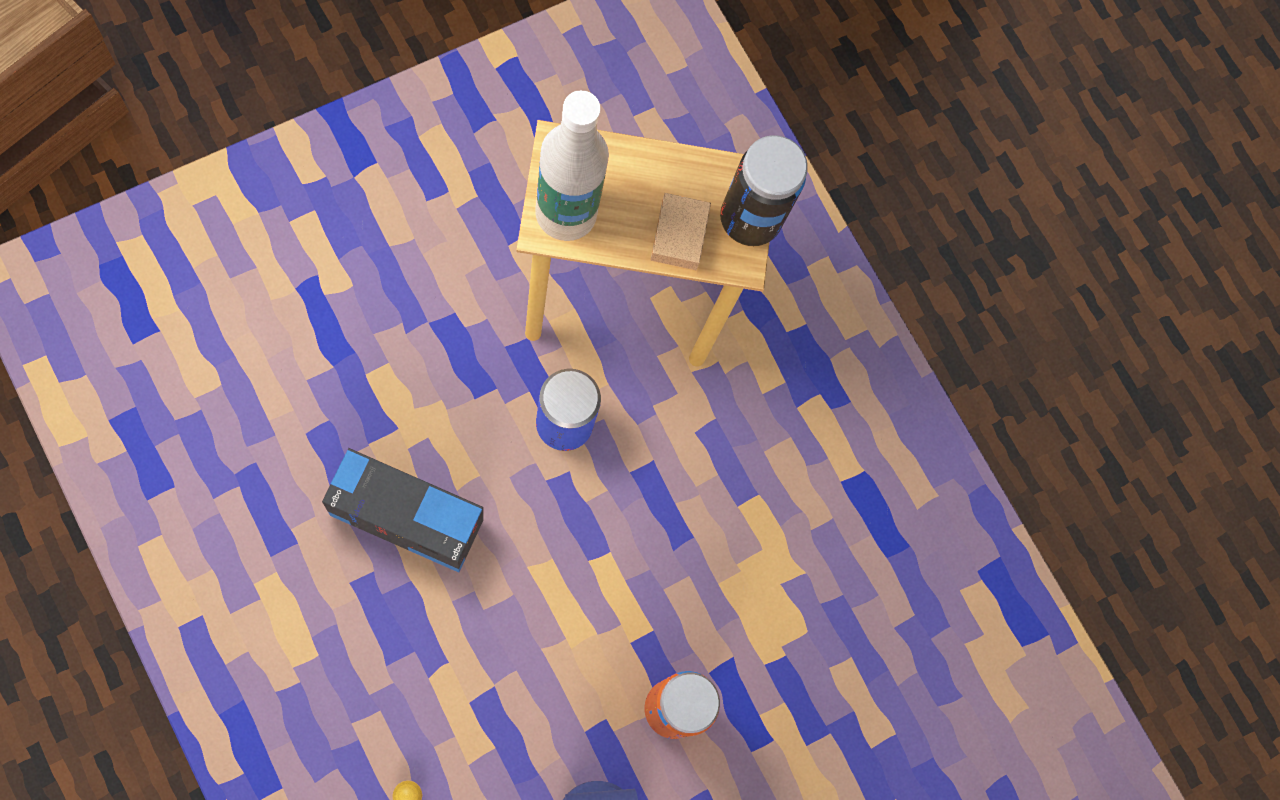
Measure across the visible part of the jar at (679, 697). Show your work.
Actual span ≈ 6.2 cm
Opposite edges: (672, 675), (692, 735)
Span in the image = √((692 − 672)² + (735 − 675)²) = 63 px
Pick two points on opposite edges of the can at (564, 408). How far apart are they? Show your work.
Actual span ≈ 6.2 cm
Opposite edges: (539, 401), (595, 418)
Span in the image = √((595 − 539)² + (418 − 401)²) = 59 px
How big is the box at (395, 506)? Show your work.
Actual span ≈ 16.2 cm
Opposite edges: (333, 479), (473, 540)
Span in the image = √((473 − 333)² + (540 − 479)²) = 153 px
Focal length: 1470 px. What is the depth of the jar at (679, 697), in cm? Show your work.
Depth = focal length × actual span / span in the image = 1470 × 6.2 / 63 = 144.7 cm
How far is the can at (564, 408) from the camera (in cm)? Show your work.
Depth = focal length × actual span / span in the image = 1470 × 6.2 / 59 = 154.5 cm
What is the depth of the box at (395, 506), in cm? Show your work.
Depth = focal length × actual span / span in the image = 1470 × 16.2 / 153 = 155.6 cm
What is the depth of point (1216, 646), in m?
2.472
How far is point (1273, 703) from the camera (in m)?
2.458
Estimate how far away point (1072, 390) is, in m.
2.559
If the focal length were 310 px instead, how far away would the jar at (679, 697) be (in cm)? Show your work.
Depth = focal length × actual span / span in the image = 310 × 6.2 / 63 = 30.5 cm
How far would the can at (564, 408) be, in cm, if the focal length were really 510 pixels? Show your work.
Depth = focal length × actual span / span in the image = 510 × 6.2 / 59 = 53.6 cm
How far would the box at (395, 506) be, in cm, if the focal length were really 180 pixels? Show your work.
Depth = focal length × actual span / span in the image = 180 × 16.2 / 153 = 19.1 cm
